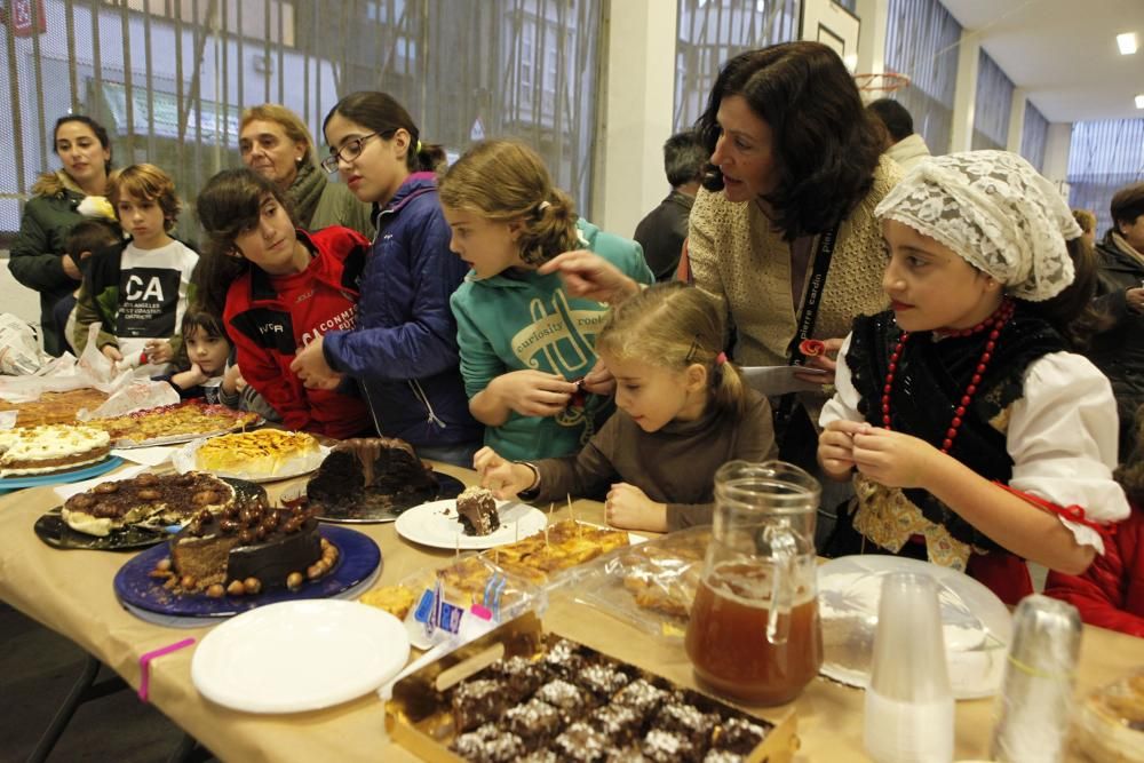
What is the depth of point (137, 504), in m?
1.56
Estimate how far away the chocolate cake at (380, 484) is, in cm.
170.9
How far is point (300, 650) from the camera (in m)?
1.02
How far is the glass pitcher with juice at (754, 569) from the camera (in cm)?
86.3
